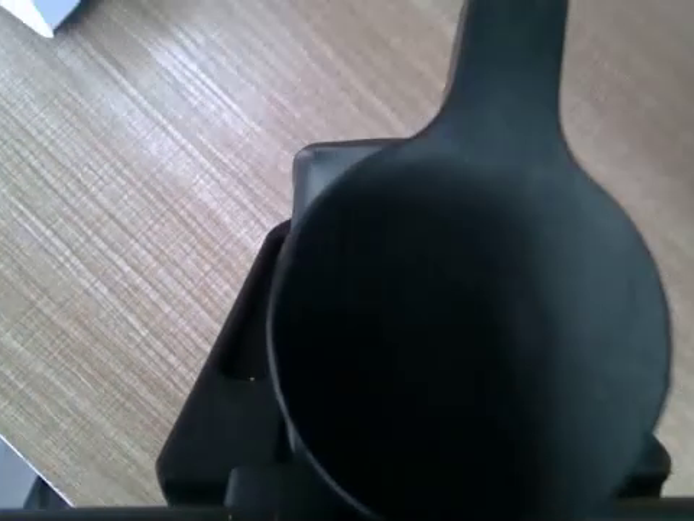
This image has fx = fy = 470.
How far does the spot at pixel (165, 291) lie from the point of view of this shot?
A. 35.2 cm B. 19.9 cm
B. 19.9 cm

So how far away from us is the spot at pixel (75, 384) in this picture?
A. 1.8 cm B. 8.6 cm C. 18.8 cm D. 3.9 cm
C. 18.8 cm

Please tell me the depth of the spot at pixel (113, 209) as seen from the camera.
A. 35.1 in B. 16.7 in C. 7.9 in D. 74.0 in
C. 7.9 in

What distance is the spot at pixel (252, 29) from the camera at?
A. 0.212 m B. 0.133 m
A. 0.212 m

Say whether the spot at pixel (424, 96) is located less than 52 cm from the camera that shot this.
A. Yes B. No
A. Yes

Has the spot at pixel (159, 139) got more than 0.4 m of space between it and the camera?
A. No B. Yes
A. No

